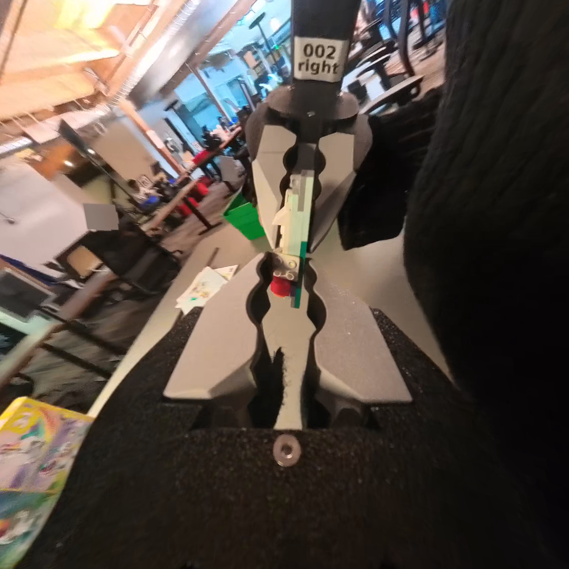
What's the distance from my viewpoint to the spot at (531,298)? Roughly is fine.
0.10 meters
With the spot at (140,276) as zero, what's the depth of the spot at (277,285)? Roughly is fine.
-1.93 meters
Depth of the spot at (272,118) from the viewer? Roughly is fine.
0.18 meters
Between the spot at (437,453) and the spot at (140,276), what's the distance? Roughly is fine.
2.39 meters
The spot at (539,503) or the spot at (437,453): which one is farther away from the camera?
the spot at (539,503)
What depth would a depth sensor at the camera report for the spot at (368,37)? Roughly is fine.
3.40 meters
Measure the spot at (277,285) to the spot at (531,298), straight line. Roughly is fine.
0.11 meters
